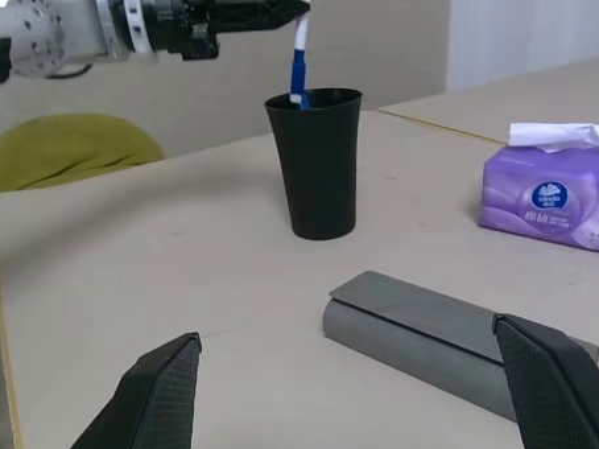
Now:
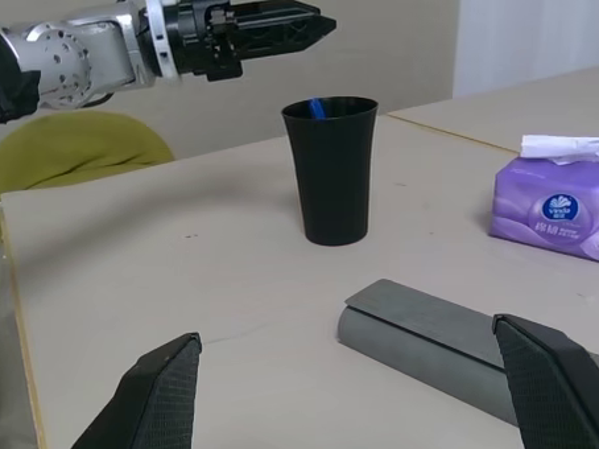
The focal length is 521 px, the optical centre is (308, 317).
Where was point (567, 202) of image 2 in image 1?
[557, 190]
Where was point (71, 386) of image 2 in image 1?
[50, 386]
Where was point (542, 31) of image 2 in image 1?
[533, 24]
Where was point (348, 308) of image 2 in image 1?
[333, 300]
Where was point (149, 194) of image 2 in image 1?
[136, 193]
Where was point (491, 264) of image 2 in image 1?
[481, 255]
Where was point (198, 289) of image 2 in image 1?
[182, 286]
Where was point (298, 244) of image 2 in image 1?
[285, 240]
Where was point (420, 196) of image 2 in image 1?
[409, 188]
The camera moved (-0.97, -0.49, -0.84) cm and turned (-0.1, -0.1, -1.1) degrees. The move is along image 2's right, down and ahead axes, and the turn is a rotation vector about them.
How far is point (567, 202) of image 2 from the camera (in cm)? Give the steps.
In image 1: (557, 190)
Lens distortion: small
With the camera's turn undone = (557, 190) rotated by (0.1, 0.1, 1.1) degrees = (561, 194)
Shift in y = 194 - 202 = -8 px, too small to triangulate
Depth: about 40.0 cm
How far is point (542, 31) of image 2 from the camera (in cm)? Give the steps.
In image 1: (533, 24)
Lens distortion: small
With the camera's turn undone = (533, 24) rotated by (0.1, 0.1, 1.1) degrees = (540, 27)
Shift in y = 27 - 31 = -4 px, too small to triangulate
Depth: about 125.2 cm
